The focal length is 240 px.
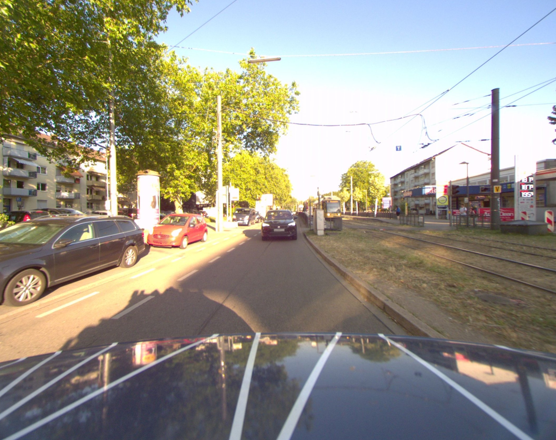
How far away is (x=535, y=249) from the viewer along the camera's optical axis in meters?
9.75

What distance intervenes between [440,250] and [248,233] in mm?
11950

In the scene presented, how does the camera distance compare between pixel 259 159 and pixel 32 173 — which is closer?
pixel 32 173

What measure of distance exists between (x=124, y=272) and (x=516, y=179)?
112 feet

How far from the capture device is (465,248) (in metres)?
10.1

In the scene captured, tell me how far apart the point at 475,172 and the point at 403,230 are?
205 feet

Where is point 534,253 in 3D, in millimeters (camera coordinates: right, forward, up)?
(8717, 9020, -1139)

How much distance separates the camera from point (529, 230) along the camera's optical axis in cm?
1237

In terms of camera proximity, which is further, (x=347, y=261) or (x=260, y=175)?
(x=260, y=175)

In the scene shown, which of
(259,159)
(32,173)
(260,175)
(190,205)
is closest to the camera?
(32,173)

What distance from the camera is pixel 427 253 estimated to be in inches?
359

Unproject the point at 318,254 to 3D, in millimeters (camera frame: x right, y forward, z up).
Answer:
(1360, 8500, -1195)

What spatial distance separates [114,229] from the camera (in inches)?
240

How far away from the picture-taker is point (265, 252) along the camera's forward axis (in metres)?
9.74

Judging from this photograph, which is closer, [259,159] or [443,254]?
[443,254]

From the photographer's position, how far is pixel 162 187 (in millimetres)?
20313

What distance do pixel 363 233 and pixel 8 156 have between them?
46581 millimetres

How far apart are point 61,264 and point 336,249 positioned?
8.06 meters

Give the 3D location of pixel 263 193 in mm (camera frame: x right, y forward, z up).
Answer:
(-3347, 51995, 5687)

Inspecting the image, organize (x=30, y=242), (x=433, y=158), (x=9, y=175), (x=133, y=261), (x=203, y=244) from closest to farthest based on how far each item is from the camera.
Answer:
(x=30, y=242) → (x=133, y=261) → (x=203, y=244) → (x=9, y=175) → (x=433, y=158)

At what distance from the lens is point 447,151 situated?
6457 centimetres

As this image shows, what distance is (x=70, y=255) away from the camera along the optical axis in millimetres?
4601

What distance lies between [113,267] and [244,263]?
3.64 meters
